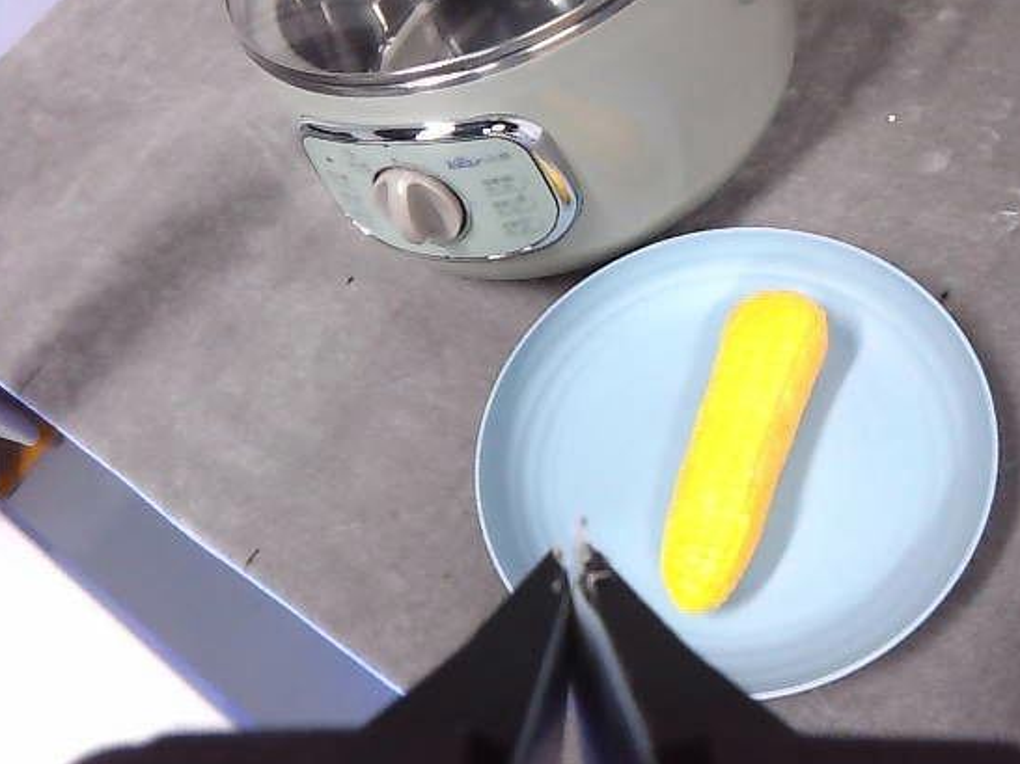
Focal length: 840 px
Need to know how long the yellow-orange corn @ (772, 349) is before moving on. Use millimetres. A rough figure will do. Digits only. Answer: 129
I need the width of the yellow-orange corn @ (772, 349). Use millimetres. A rough figure will do. Digits only. Answer: 36
Between the yellow-orange corn @ (772, 349) and the light-blue plate @ (881, 511), how far is it? Use millimetres. A rough figure will do. Digits only. Answer: 73
